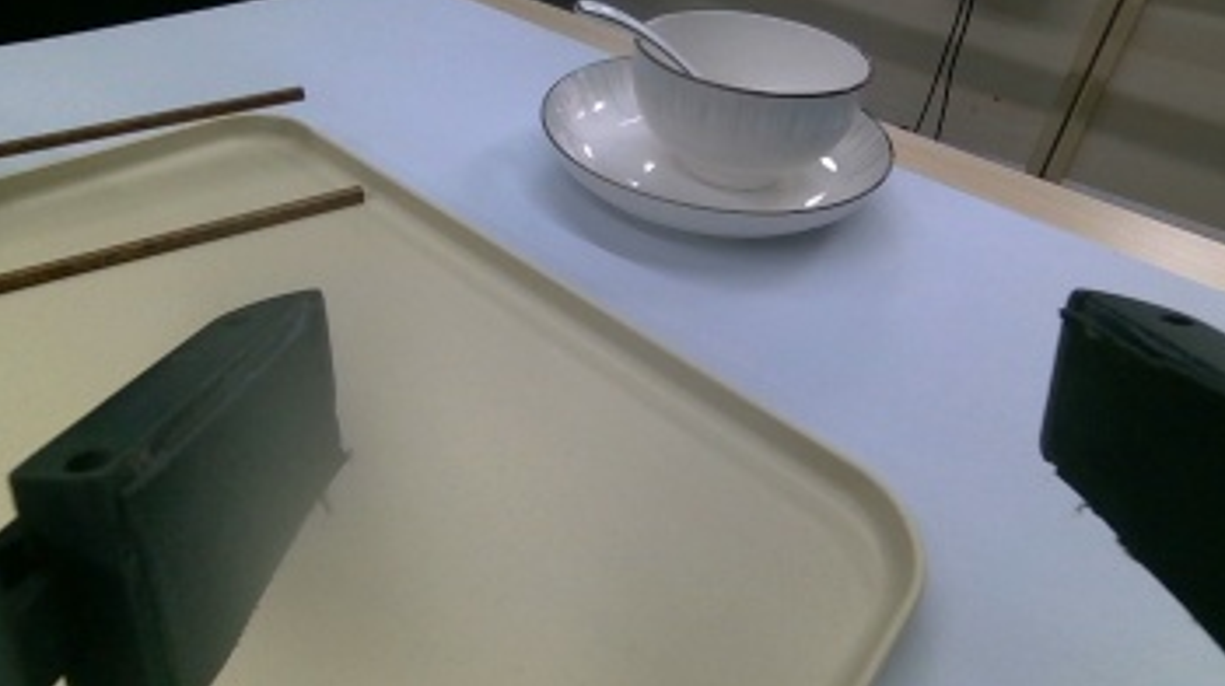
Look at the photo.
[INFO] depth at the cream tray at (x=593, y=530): 23 cm.
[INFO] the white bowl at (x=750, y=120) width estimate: 10 cm.
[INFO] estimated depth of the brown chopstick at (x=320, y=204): 34 cm.
